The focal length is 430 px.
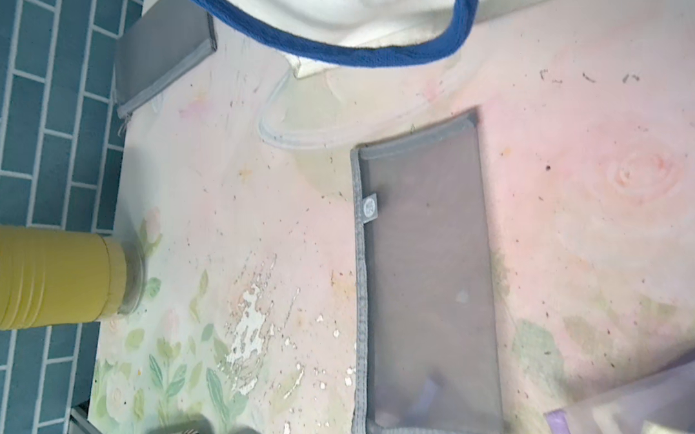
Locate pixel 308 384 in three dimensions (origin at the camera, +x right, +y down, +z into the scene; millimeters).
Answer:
(-35, 148, 411)

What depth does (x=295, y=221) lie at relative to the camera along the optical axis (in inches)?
17.40

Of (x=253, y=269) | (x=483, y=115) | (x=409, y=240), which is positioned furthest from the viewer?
(x=253, y=269)

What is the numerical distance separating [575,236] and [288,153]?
0.935ft

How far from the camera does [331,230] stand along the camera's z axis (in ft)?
1.347

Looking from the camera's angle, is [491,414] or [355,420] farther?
[355,420]

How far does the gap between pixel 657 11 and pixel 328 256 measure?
300 millimetres

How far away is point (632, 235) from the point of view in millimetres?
258

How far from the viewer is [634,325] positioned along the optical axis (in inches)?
9.93

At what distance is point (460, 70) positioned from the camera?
34.3 centimetres

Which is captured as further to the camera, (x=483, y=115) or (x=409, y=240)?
(x=409, y=240)

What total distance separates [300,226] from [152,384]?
12.32 inches

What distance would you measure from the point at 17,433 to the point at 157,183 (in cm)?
40.5

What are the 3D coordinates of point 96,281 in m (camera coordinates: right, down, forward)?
(-0.310, 0.077, 0.566)

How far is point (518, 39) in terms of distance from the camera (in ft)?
1.036

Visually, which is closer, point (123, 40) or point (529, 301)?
point (529, 301)

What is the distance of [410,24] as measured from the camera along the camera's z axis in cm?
36.6

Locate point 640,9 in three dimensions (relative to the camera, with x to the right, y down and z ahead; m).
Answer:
(0.187, -0.123, 0.268)

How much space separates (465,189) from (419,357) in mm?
129

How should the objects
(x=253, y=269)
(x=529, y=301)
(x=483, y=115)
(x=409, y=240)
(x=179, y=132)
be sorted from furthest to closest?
(x=179, y=132)
(x=253, y=269)
(x=409, y=240)
(x=483, y=115)
(x=529, y=301)

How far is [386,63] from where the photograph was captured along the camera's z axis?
30.9cm

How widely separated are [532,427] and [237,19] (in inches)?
12.41

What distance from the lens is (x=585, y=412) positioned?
0.810ft
